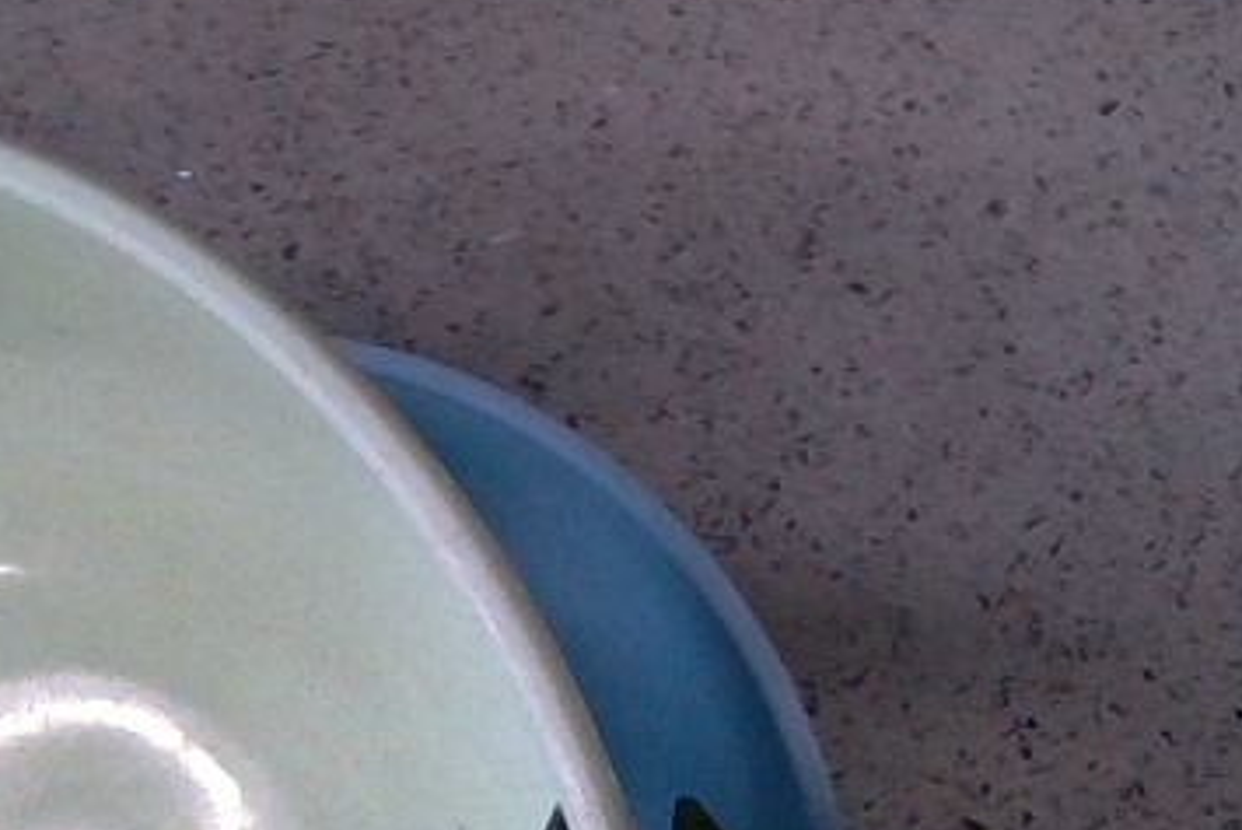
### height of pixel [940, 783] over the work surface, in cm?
It's 0 centimeters up.

